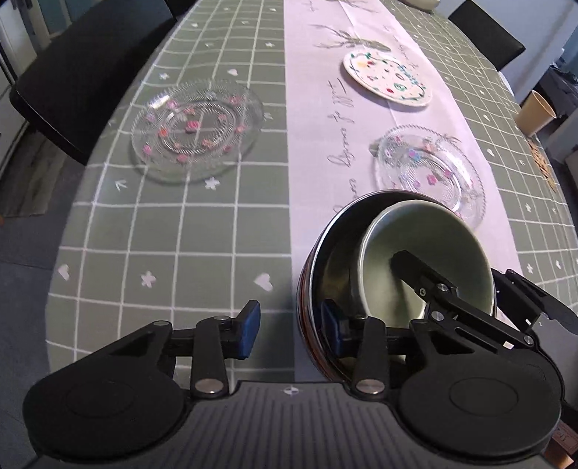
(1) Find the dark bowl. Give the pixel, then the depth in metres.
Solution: 328,260, 0.163 meters
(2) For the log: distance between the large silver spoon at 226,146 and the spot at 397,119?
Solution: Not in view
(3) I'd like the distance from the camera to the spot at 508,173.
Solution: 0.326 meters
